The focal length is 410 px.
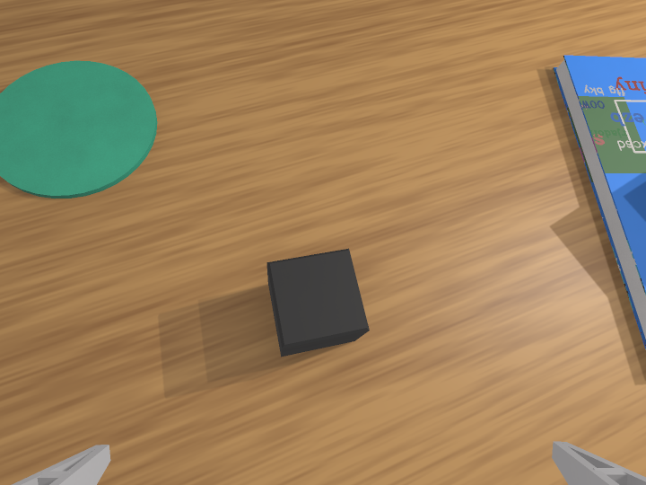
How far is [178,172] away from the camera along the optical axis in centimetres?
26.5

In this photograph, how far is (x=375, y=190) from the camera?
0.28 metres

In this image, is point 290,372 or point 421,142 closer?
point 290,372

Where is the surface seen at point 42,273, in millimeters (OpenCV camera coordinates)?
(-159, 18, 233)

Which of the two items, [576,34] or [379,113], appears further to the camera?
[576,34]

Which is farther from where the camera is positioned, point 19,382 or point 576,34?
point 576,34

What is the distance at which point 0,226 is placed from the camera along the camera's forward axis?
9.45 inches

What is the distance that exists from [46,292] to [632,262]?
35.7 centimetres

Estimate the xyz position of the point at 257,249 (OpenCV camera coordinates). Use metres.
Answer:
(-0.040, 0.004, 0.252)

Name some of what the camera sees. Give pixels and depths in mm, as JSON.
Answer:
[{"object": "coaster", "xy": [74, 129], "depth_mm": 263}, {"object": "cube", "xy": [316, 302], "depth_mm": 200}]

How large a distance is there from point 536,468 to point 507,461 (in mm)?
17

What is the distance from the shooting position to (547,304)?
0.26m

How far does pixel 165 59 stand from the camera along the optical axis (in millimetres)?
295

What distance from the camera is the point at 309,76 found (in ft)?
1.00

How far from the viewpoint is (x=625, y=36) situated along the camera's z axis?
0.36 meters

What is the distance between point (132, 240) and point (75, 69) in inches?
5.22

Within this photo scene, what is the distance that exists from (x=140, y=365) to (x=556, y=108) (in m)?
0.34

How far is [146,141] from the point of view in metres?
0.27
